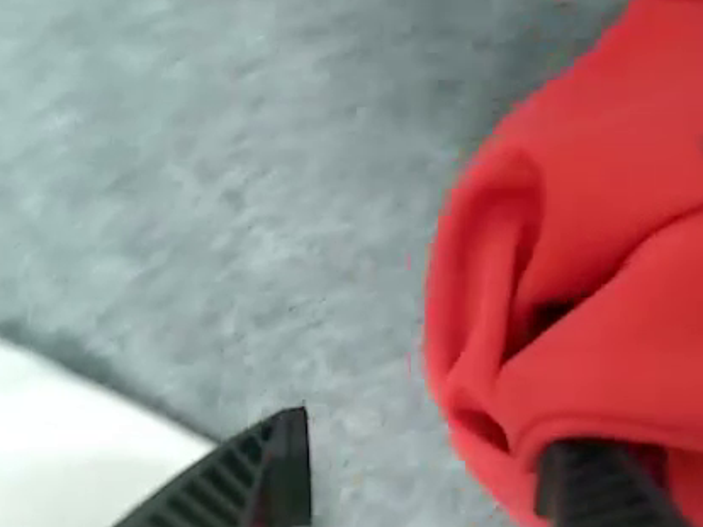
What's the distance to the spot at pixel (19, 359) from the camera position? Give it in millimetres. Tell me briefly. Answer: Estimated at 241 millimeters.
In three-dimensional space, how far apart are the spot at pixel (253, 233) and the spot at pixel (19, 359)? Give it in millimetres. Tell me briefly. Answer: roughly 84 millimeters
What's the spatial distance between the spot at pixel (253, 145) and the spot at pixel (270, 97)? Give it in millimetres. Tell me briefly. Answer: About 15 millimeters, straight-line.
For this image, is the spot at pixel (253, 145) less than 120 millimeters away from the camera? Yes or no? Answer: No
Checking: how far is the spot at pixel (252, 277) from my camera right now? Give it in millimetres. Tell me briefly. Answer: Around 243 millimeters.
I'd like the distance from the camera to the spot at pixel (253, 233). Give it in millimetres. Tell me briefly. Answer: Looks like 242 millimeters.
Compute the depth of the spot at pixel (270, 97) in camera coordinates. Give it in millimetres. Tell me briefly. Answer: Looks like 238 millimeters.
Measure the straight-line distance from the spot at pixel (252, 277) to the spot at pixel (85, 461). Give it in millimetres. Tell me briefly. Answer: approx 76 millimeters
